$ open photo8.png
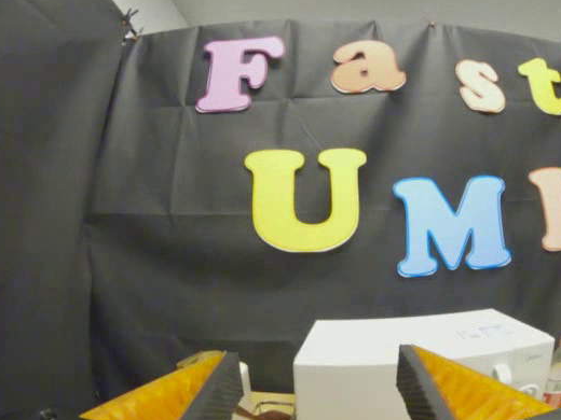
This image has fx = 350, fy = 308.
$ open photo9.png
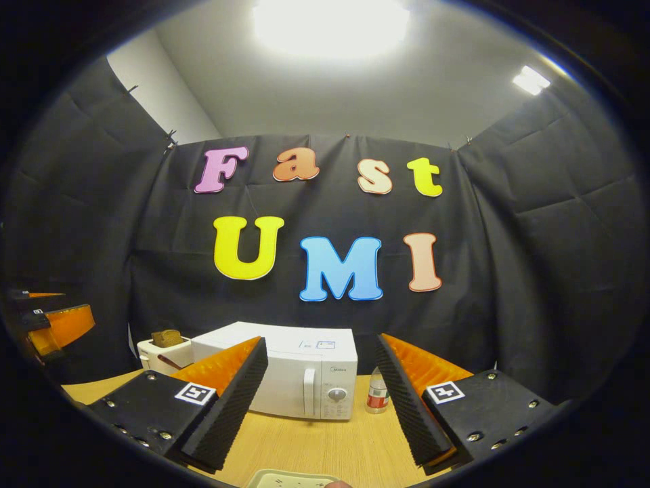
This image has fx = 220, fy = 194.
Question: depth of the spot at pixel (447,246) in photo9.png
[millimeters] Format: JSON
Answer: {"estimate_mm": 938}

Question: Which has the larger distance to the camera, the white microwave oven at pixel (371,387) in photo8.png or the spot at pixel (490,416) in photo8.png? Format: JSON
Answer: {"estimate": "white microwave oven at pixel (371,387) in photo8.png"}

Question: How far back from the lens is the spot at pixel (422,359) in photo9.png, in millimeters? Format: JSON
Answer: {"estimate_mm": 101}

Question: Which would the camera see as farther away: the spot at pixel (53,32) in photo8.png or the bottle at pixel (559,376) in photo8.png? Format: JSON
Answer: {"estimate": "spot at pixel (53,32) in photo8.png"}

